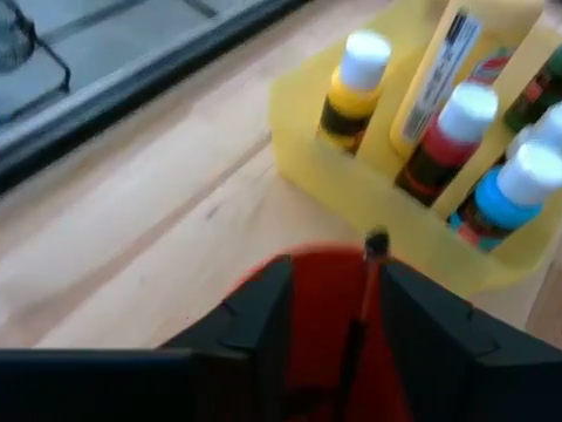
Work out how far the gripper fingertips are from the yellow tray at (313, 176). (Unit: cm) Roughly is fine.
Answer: About 15cm.
